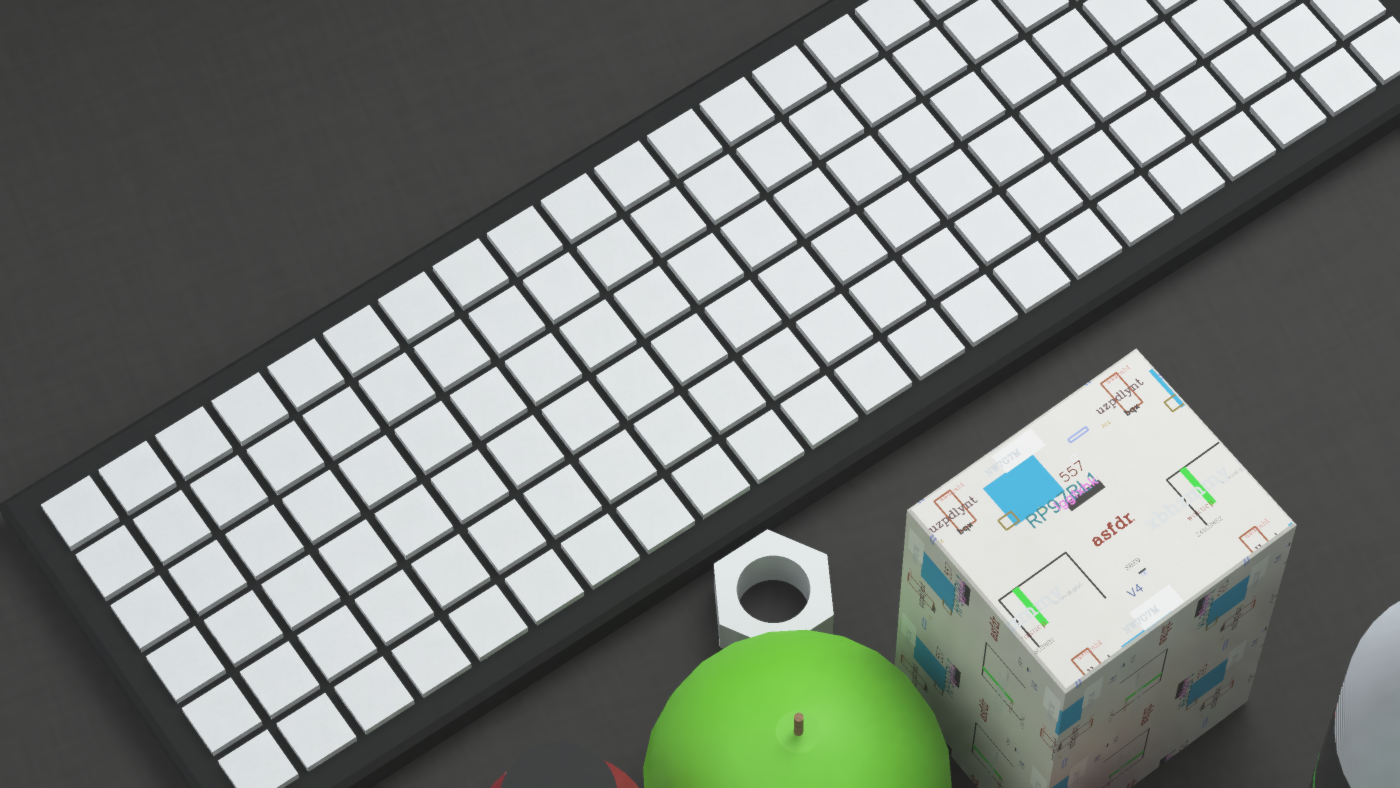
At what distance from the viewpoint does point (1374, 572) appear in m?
1.195

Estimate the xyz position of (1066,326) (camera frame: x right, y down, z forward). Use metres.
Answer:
(0.106, -0.020, 1.218)

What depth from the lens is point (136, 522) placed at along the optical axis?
1.188 m

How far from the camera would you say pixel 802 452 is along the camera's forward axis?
1.196m

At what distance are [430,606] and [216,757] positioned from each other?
0.073 meters

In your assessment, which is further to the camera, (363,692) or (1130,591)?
(363,692)

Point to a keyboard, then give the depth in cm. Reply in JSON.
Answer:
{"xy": [668, 356], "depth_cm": 120.9}

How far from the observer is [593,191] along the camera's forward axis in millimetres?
1234

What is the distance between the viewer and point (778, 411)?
120.5 cm

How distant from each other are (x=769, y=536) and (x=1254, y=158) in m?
0.188

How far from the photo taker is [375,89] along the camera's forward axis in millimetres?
1270

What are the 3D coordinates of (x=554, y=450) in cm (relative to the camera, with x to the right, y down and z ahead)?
(-4.2, 1.6, 119.7)

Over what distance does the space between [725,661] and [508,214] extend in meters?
0.183

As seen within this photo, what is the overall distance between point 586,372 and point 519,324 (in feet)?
0.080

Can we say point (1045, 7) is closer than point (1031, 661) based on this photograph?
No

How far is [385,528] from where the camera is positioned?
1186 mm

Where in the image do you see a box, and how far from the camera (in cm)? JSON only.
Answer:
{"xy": [1090, 590], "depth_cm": 106.3}

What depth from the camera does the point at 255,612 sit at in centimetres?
117.5

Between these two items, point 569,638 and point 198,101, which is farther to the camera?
point 198,101
